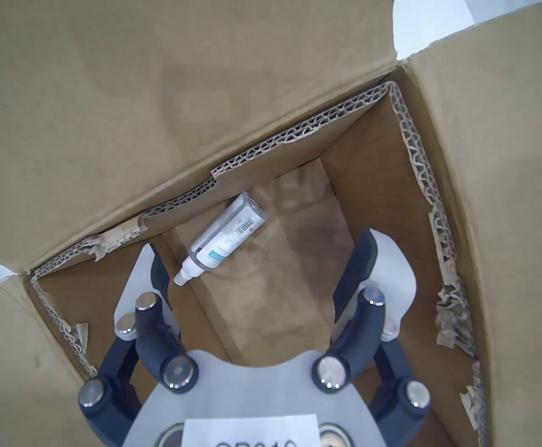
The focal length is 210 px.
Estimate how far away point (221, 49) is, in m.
0.065
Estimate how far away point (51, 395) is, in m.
0.117
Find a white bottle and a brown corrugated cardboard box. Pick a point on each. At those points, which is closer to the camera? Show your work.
White bottle: at (243, 216), depth ≈ 20.8 cm
Brown corrugated cardboard box: at (140, 115), depth ≈ 7.4 cm
Comparison: 7.4 < 20.8
Closer to the camera: brown corrugated cardboard box
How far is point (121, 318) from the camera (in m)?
0.080
